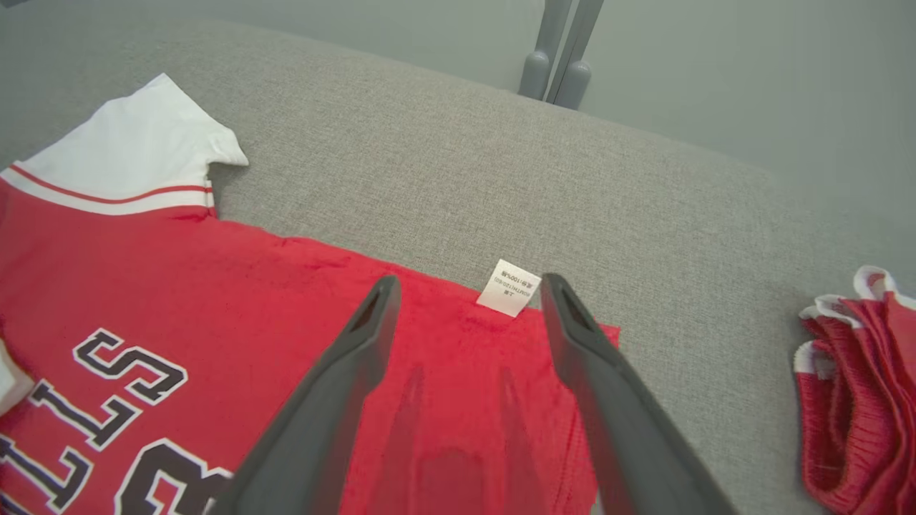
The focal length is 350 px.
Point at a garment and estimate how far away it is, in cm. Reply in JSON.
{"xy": [176, 312], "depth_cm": 20.2}
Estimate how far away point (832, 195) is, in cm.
30.7
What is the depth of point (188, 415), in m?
0.18
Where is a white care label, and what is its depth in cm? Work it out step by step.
Position in the image: (513, 283)
Edges: (489, 280), (528, 300)
Size in pixels = sqrt((528 - 489)^2 + (300 - 280)^2) = 44 px
Actual size ≈ 2.5 cm
Depth = focal length * actual size / size in pixels = 350 * 2.5 / 44 = 19.9 cm
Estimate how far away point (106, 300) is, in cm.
20.4
